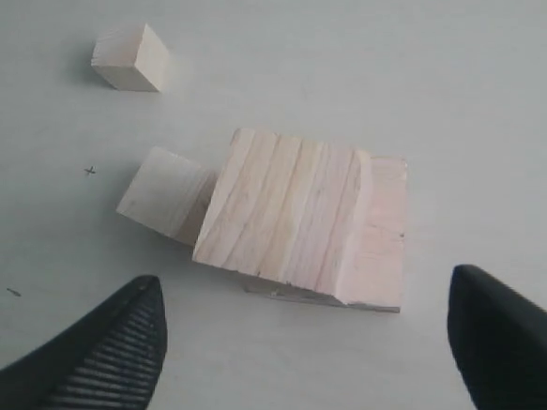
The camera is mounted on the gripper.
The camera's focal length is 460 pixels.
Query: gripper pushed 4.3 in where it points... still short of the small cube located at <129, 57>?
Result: yes
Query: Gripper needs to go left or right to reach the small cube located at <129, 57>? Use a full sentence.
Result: With respect to the fingers, the small cube located at <129, 57> is located on the left.
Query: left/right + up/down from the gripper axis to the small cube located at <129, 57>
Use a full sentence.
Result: To line the gripper up with the small cube located at <129, 57> in its own frame, it should move 5.0 in left and 1.4 in up.
